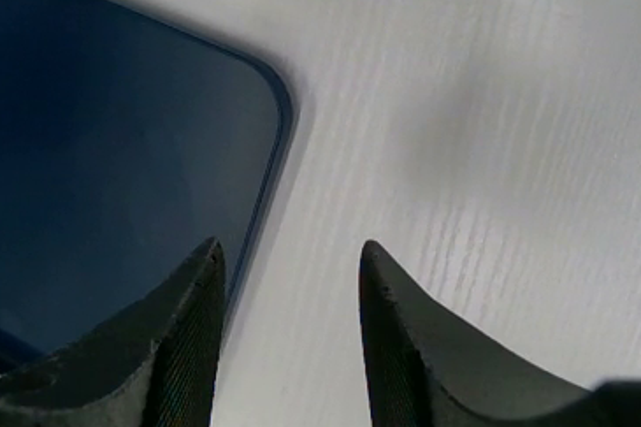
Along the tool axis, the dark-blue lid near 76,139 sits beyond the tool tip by 115 mm.
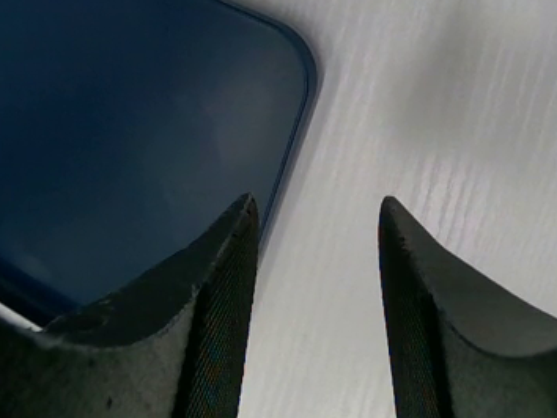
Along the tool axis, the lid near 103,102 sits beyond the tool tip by 101 mm.
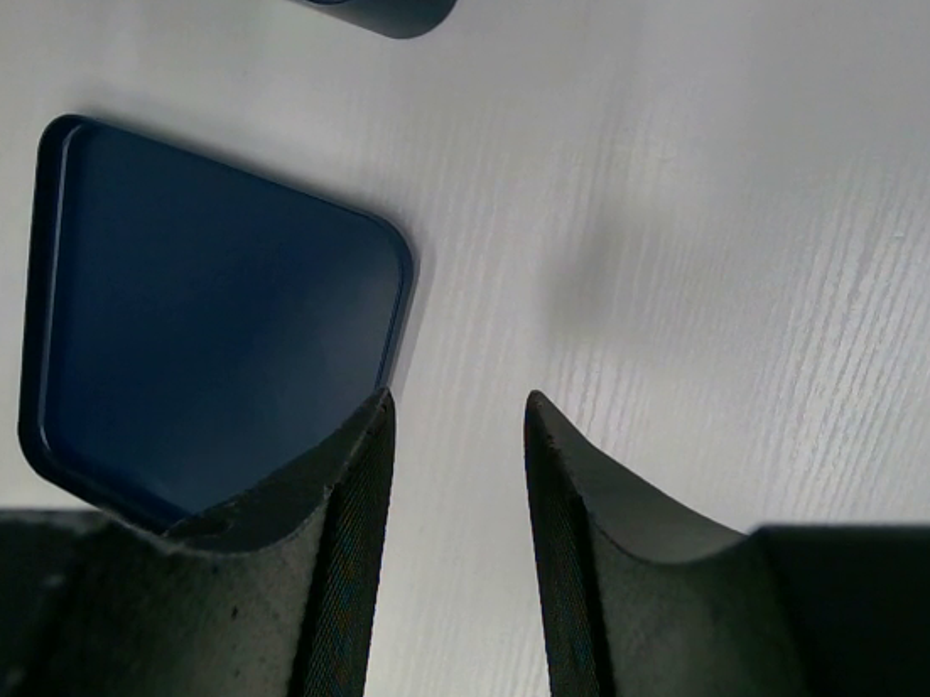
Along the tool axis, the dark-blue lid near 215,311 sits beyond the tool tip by 108 mm.
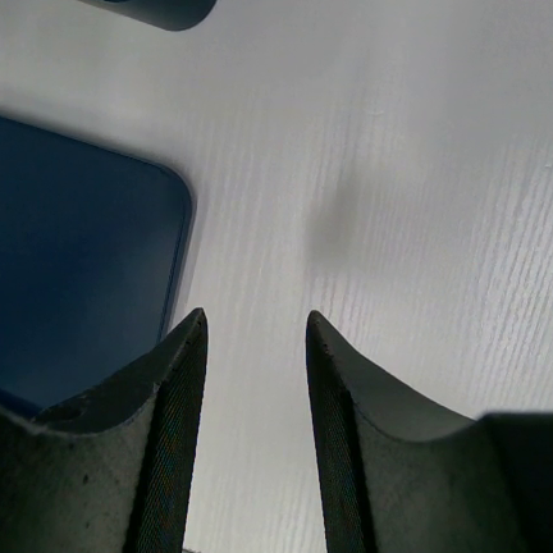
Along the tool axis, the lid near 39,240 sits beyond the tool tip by 110 mm.
